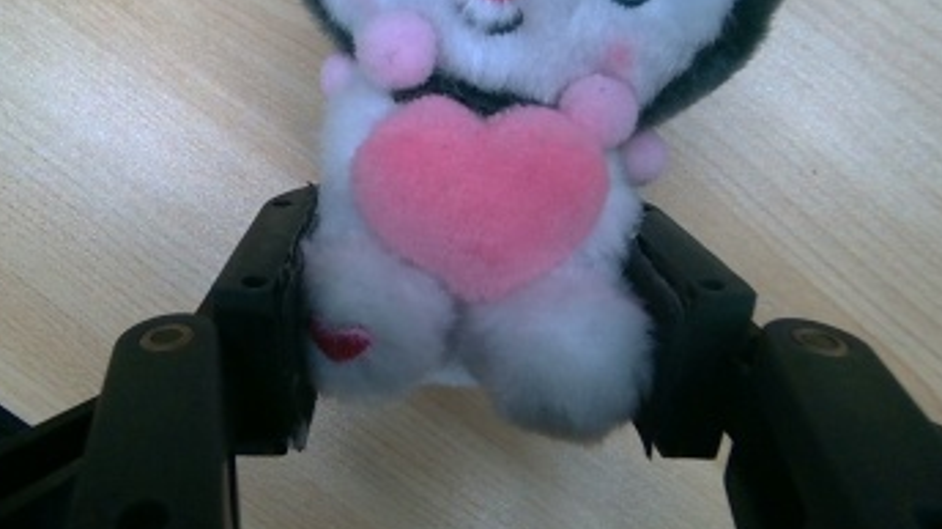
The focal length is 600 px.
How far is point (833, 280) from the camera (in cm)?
13.7
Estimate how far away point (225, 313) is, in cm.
7.1
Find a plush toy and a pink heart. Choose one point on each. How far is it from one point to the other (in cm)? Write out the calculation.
Plush toy: at (538, 12), depth: about 6.2 cm
Pink heart: at (483, 190), depth: about 6.3 cm
Gap in the image plane: about 1.9 cm
Depth gap = 6.3 - 6.2 = 0.1 cm
Distance = sqrt(gap in the image plane^2 + depth gap^2) = sqrt(1.9^2 + 0.1^2) = 1.9 cm
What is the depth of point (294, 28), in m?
0.137
